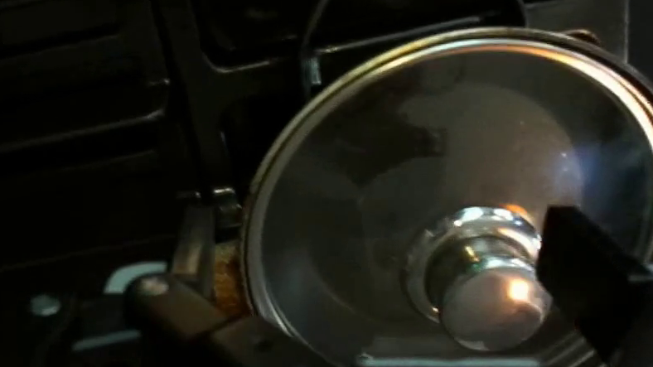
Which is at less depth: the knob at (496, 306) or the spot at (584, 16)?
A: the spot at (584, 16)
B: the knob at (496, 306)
B: the knob at (496, 306)
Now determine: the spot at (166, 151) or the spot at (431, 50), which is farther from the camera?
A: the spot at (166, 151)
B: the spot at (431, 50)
A: the spot at (166, 151)
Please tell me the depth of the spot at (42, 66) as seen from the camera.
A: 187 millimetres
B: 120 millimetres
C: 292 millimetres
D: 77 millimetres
C: 292 millimetres
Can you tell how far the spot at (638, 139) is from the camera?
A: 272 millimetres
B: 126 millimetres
A: 272 millimetres
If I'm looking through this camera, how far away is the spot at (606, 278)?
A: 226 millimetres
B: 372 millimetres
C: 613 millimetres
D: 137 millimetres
D: 137 millimetres
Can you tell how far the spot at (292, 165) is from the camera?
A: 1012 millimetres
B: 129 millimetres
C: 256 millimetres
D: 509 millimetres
C: 256 millimetres
